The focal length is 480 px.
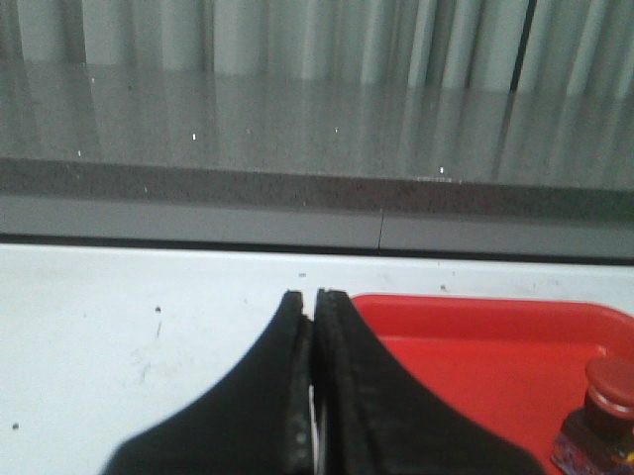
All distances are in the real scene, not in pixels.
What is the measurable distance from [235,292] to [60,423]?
0.185 metres

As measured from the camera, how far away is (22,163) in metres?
0.496

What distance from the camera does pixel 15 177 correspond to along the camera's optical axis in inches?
19.76

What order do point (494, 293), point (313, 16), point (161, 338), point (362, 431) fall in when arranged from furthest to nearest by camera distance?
point (313, 16) > point (494, 293) > point (161, 338) > point (362, 431)

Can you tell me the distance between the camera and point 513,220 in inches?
21.37

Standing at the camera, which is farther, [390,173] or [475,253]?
[475,253]

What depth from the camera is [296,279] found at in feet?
1.632

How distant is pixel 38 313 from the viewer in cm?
42.0

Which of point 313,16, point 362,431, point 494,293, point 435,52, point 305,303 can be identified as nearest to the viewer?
point 362,431

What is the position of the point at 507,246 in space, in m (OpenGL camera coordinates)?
(0.219, -0.036, -0.563)

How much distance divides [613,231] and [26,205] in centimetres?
64.5

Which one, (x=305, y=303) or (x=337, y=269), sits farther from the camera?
(x=337, y=269)

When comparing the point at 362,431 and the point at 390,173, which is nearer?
the point at 362,431

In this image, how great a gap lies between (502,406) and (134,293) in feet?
1.080

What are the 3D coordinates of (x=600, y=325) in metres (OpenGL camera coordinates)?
(0.242, -0.094, -0.419)

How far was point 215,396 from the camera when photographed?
0.238 feet

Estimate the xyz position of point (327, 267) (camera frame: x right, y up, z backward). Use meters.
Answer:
(0.010, -0.056, -0.525)

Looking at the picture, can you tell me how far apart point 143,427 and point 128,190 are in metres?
0.268

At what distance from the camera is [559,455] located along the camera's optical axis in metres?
0.302

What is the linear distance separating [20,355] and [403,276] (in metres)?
0.352

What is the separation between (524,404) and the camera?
1.162ft

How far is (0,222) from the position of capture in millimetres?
529

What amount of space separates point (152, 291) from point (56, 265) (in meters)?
0.112
